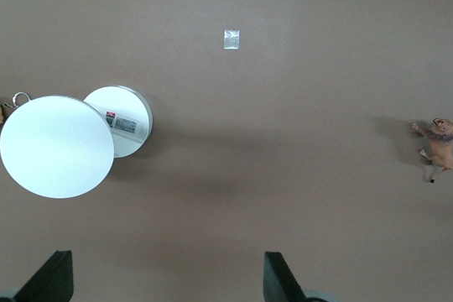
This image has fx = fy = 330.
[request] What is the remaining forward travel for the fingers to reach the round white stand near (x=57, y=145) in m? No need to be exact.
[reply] 0.19 meters.
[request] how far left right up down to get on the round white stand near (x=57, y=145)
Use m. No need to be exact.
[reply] 0.13 meters left, 0.04 meters up.
